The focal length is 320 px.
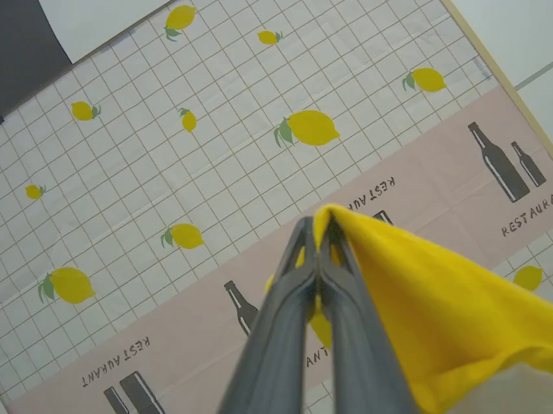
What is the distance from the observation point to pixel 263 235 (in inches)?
25.32

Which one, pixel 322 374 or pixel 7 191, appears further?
pixel 7 191

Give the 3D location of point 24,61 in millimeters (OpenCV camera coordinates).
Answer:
(-552, -320, 719)

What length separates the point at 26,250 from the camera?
2.275ft

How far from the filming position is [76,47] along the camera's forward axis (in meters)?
0.707

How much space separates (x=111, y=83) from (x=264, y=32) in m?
0.342

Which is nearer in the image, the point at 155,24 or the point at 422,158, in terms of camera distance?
the point at 422,158

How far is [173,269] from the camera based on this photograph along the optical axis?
658 mm

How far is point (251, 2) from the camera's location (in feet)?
2.205

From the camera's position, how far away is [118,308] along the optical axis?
0.664 metres

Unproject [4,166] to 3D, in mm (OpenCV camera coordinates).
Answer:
(-582, -87, 711)

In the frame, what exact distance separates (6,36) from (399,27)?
2.833ft

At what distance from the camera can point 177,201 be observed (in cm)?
66.5

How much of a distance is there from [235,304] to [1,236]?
51.9cm

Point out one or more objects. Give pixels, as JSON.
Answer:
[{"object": "mustard-yellow garment", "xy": [476, 319]}, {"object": "pink bottle band", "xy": [194, 324]}]

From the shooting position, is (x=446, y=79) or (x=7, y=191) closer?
(x=446, y=79)

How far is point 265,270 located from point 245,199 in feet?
0.486

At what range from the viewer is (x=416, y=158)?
2.036 ft
